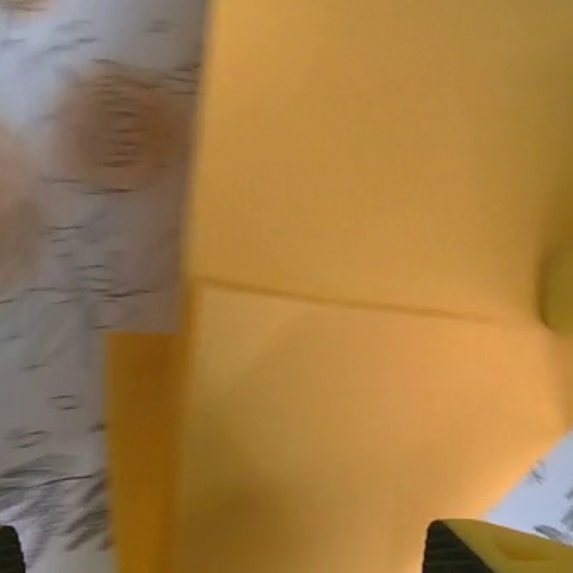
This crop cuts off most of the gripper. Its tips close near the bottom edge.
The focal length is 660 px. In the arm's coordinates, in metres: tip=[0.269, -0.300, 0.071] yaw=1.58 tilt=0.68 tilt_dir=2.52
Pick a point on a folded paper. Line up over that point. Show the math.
Folded paper: at (425, 158)
Spot straight below the gripper: (172, 522)
Gap right in the picture ≈ 0.051 m
Gap up in the picture ≈ 0.067 m
Picture right, in the arm's axes = (cos(yaw), sin(yaw)) = (cos(1.58), sin(1.58)) = (-0.009, 1.000)
Picture up, in the arm's axes = (-sin(yaw), cos(yaw)) = (-1.000, -0.009)
Move = gap right * picture right + gap up * picture up = 0.051 * (-0.009, 1.000) + 0.067 * (-1.000, -0.009) = (-0.067, 0.050) m
New position = tip + move = (0.269, -0.300) + (-0.067, 0.050) = (0.202, -0.250) m
Distance to move = sqrt((-0.067)^2 + 0.050^2) = 0.084 m
Lined up before the move (within 0.02 m)? 0.084 >= 0.02, so no
